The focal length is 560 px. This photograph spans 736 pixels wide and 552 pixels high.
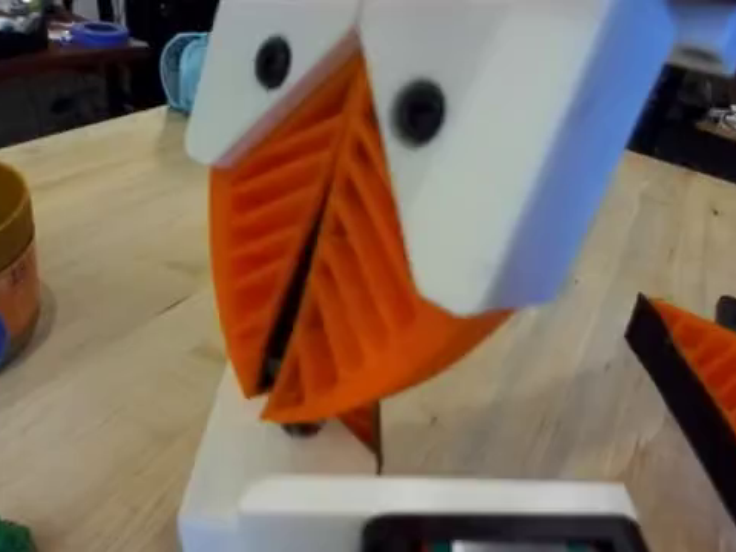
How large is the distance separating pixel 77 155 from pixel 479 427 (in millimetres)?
510

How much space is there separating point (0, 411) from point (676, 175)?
2.877 ft

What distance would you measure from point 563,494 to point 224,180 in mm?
115

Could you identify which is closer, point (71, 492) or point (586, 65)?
point (586, 65)

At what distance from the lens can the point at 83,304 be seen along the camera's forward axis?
1.366 feet

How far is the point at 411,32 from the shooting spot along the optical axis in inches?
4.19

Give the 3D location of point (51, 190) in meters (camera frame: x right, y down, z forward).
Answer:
(-0.304, -0.082, 0.540)

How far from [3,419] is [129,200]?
0.273 m

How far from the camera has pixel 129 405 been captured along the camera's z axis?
0.346 m

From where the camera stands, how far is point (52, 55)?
1.250 meters

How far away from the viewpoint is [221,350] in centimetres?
39.8

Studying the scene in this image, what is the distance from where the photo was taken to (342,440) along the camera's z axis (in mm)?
128

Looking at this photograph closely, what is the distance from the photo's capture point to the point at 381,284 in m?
0.121

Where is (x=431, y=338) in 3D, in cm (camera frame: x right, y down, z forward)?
(1.3, 1.3, 11.3)

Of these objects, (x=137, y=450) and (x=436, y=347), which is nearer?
(x=436, y=347)

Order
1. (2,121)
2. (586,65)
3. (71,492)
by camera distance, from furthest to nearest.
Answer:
1. (2,121)
2. (71,492)
3. (586,65)

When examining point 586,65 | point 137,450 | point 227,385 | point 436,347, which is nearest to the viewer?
point 586,65

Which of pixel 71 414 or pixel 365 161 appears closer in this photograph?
pixel 365 161

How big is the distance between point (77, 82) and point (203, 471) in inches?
128.96

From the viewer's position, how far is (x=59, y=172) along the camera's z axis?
1.872ft

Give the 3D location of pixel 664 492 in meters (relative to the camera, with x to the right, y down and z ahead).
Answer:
(0.188, 0.138, 0.351)

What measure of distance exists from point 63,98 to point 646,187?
108.24 inches

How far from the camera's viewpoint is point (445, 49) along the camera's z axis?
0.102m
